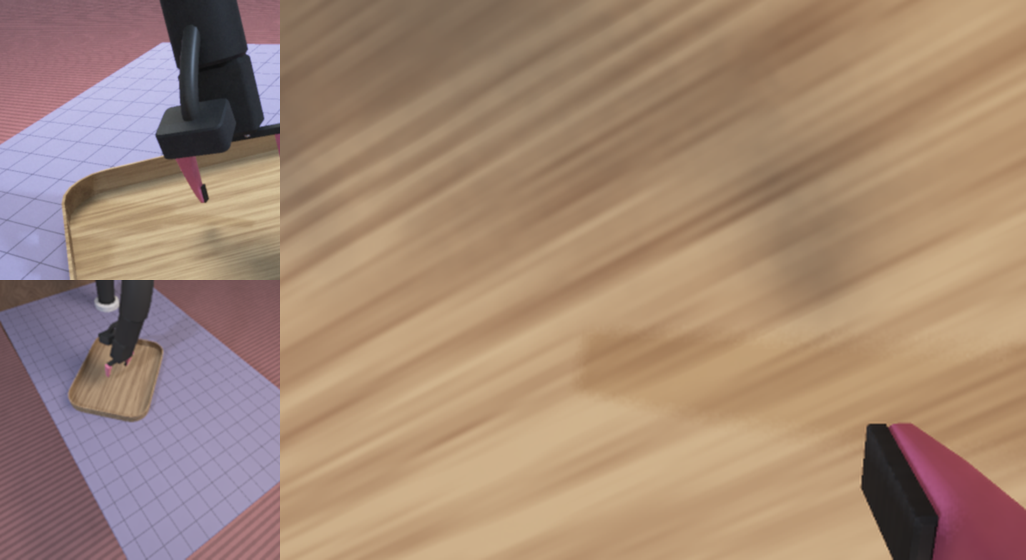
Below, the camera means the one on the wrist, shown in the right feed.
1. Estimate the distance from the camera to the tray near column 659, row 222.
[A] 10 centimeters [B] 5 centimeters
A
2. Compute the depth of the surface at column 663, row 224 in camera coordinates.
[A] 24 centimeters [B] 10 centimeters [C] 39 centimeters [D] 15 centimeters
B
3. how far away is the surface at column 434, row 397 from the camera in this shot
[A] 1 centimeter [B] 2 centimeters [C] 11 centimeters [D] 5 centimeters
C
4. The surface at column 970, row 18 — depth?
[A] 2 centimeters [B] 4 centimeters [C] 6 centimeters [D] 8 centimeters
D
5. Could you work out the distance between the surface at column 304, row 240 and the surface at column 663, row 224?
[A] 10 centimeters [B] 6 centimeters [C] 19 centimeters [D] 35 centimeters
B
